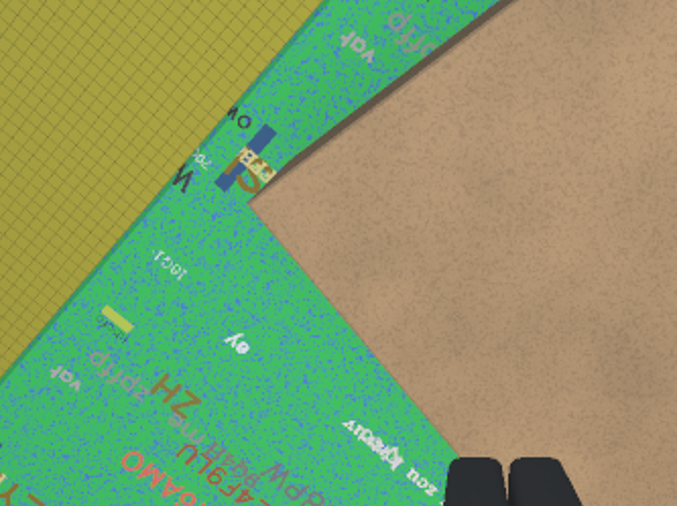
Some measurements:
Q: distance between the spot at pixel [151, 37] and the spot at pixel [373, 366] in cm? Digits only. 79.7
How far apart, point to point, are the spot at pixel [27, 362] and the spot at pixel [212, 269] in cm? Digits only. 8.1
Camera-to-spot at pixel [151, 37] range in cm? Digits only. 99.0
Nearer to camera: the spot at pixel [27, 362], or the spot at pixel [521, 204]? spot at pixel [521, 204]
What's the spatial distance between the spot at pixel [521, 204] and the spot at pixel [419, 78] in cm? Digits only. 4.4
